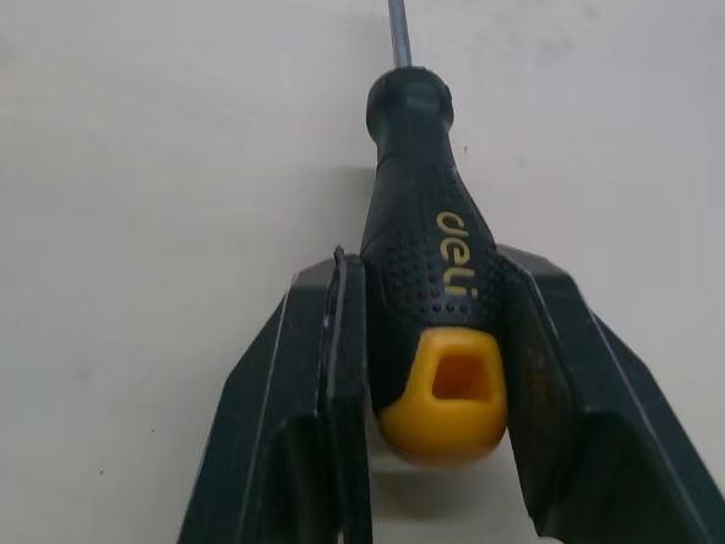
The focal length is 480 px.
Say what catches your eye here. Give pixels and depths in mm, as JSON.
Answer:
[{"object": "screwdriver", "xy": [423, 207], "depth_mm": 83}]

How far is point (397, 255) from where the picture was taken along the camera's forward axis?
0.079m

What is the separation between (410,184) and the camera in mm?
89

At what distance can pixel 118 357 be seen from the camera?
0.099 meters

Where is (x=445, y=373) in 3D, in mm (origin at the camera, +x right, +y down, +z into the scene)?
(12, 15, 71)

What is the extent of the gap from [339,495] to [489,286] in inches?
1.50

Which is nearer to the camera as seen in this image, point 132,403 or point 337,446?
point 337,446

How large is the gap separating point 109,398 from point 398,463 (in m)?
0.057

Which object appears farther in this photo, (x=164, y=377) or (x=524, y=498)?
(x=164, y=377)

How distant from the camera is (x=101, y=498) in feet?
0.273

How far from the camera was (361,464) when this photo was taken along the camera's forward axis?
0.200 feet

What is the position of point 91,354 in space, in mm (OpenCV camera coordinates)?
(-56, 17, 99)

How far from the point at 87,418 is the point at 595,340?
9.0 centimetres

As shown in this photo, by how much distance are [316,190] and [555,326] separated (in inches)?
3.12

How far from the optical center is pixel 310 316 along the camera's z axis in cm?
6.8

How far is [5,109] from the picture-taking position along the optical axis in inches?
5.61

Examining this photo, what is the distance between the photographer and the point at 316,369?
0.061 meters
